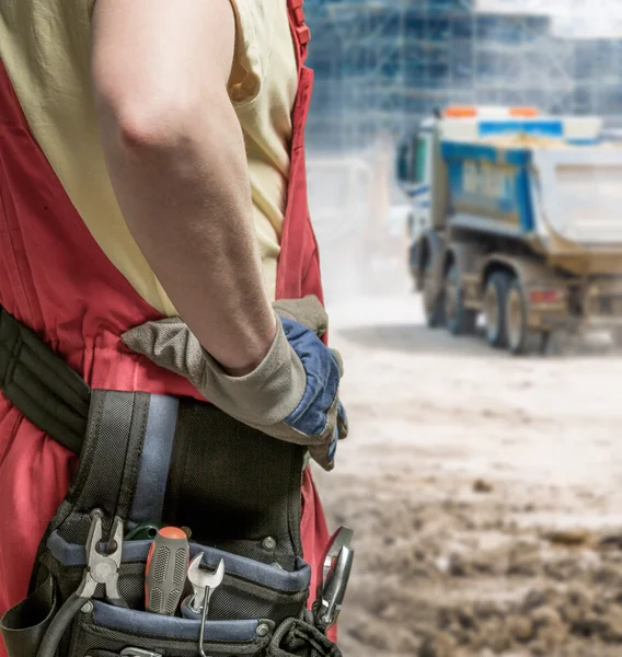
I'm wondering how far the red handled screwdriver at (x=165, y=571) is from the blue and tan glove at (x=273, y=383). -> About 19.0 centimetres.
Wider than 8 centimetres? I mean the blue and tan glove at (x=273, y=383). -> Yes.
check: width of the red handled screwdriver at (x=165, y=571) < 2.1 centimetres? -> No.
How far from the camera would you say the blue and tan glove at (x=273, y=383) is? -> About 149.3 centimetres.
